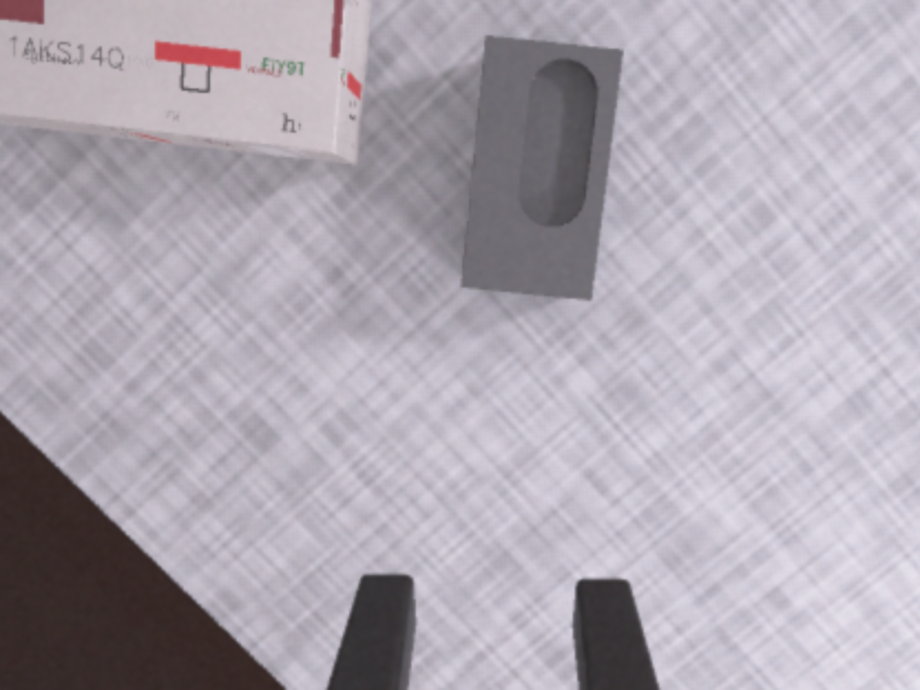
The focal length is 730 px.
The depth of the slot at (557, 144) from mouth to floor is 0.8 cm.
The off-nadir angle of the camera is 10°.
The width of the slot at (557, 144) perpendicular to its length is 2.7 cm.
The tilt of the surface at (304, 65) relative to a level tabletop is 0°.
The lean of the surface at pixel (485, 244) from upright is 90°.
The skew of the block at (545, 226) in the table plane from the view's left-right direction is 84°.
